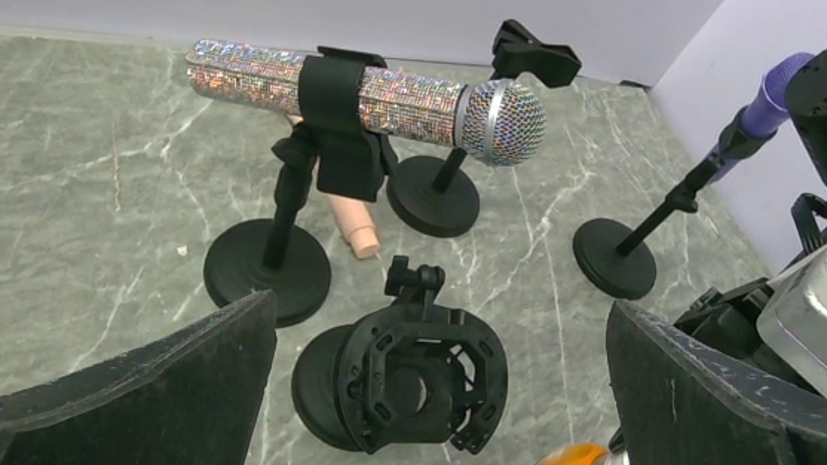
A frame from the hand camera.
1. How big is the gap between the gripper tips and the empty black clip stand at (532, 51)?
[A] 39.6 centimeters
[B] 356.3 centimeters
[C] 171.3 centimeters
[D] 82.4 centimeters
[A]
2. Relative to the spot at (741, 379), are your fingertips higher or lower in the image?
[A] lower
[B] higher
[B]
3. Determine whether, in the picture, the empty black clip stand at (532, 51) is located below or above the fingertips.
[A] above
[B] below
[A]
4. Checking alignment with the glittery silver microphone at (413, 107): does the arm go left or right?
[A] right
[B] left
[B]
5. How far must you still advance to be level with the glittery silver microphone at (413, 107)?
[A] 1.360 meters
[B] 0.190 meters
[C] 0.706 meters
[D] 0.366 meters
[B]
